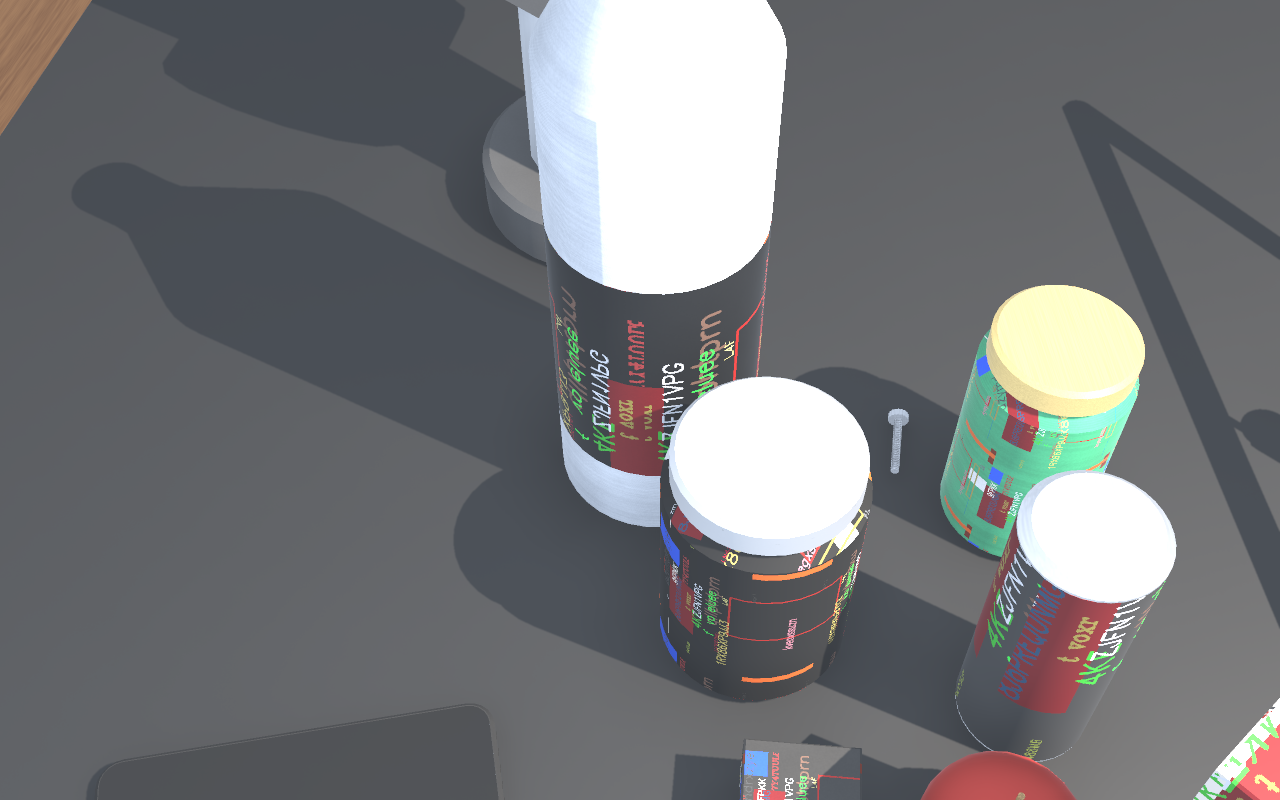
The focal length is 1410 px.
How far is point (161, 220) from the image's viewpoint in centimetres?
76.2

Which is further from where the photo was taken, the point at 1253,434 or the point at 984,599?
the point at 1253,434

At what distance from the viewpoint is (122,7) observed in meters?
0.879

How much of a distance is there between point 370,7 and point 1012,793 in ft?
2.017

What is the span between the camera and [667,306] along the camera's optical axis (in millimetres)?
521

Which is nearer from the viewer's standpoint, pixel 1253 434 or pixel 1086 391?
pixel 1086 391

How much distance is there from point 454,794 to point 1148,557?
0.901ft

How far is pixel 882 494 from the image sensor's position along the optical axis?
25.51 inches

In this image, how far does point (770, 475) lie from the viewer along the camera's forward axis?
0.503 metres

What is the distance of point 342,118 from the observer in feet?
2.666

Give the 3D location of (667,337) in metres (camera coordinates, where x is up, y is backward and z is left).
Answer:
(0.024, -0.535, -0.010)

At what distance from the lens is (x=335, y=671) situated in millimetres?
594

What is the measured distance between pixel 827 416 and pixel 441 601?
0.656ft

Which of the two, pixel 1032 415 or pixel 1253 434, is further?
pixel 1253 434

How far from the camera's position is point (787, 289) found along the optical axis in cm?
72.7

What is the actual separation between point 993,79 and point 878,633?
381 millimetres

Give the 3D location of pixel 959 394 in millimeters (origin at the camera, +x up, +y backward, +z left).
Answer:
(3, -684, -155)

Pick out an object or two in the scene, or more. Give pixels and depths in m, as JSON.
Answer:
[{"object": "bolt", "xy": [898, 422], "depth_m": 0.665}, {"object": "can", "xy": [1062, 611], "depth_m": 0.475}]
